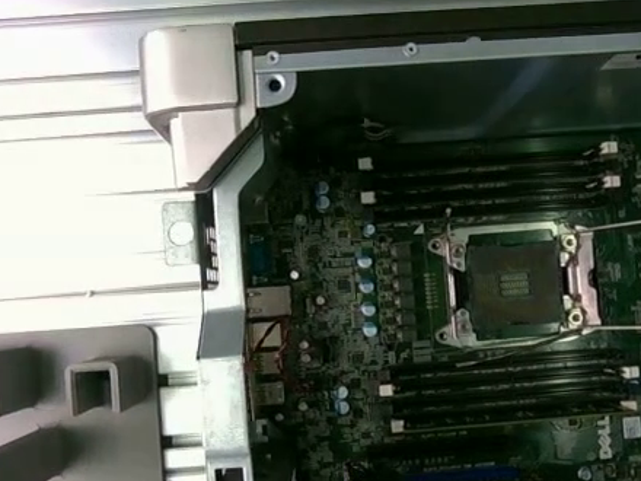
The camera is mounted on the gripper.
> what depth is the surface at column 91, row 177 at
381 mm
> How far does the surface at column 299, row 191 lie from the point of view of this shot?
359 mm
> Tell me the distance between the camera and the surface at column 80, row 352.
366 mm
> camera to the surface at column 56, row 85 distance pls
388 mm
